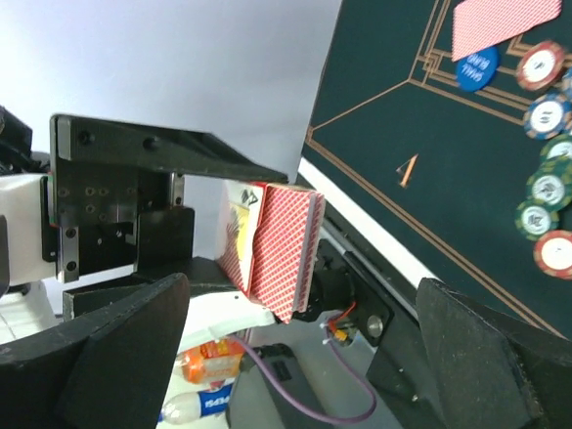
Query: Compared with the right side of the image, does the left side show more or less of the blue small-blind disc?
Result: less
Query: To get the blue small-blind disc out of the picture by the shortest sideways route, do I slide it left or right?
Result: right
